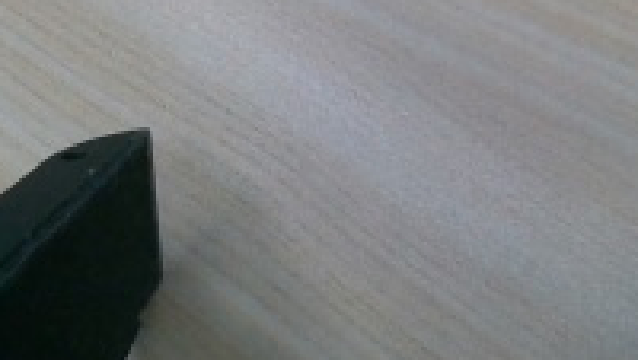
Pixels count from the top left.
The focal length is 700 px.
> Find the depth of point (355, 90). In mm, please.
115 millimetres
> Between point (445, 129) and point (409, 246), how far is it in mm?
20 millimetres
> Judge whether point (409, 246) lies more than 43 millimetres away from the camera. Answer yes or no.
yes
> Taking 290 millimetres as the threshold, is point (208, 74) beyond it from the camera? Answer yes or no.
no
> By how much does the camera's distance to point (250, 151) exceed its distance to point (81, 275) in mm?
42 millimetres
